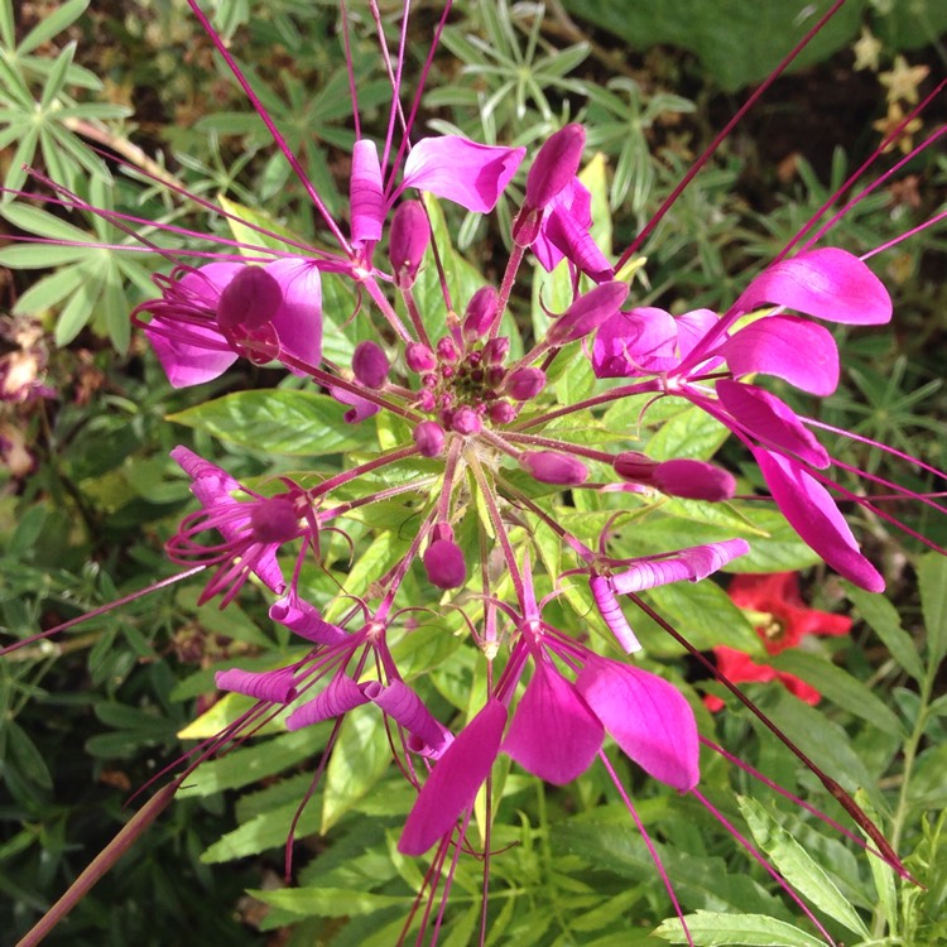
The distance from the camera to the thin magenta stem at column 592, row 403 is 23 cm.
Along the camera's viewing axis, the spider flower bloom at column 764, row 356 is 20 cm out.
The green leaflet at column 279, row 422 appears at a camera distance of 27 cm.
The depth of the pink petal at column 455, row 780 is 20 cm.
